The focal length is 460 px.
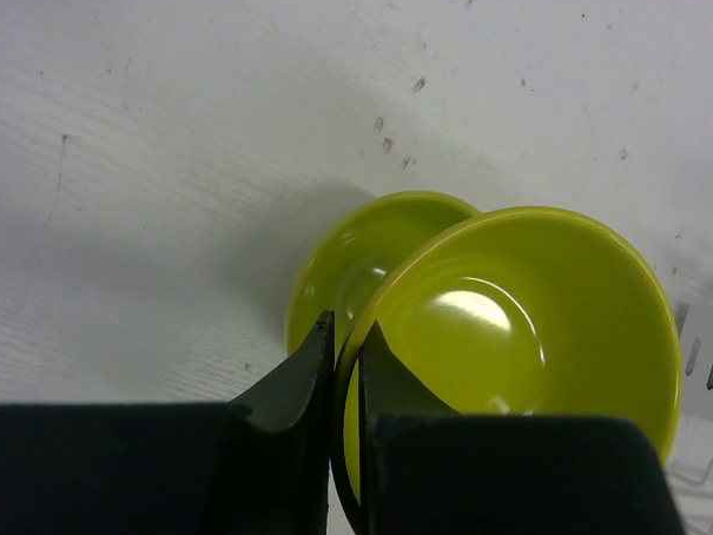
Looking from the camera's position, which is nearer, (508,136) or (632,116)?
(508,136)

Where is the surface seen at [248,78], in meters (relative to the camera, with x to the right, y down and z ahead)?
(-0.049, -0.085, 0.209)

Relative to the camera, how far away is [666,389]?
14.4cm

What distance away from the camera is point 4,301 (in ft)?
0.599

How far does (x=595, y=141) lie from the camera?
29.6 cm

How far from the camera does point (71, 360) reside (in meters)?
0.193

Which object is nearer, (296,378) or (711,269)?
(296,378)

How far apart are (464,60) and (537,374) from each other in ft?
0.563

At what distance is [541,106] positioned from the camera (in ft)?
0.903

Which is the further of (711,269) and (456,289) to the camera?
(711,269)

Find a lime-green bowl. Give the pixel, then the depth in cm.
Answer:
(517,327), 18.6 cm

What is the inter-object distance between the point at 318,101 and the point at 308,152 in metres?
0.025

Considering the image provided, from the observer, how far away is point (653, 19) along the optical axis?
304mm

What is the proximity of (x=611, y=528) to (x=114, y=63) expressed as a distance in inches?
8.68

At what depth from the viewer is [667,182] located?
328 millimetres

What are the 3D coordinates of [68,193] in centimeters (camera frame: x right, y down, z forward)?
(-11.5, -3.0, 18.7)

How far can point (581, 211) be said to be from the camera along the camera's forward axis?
29.7 cm

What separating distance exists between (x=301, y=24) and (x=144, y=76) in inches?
2.93
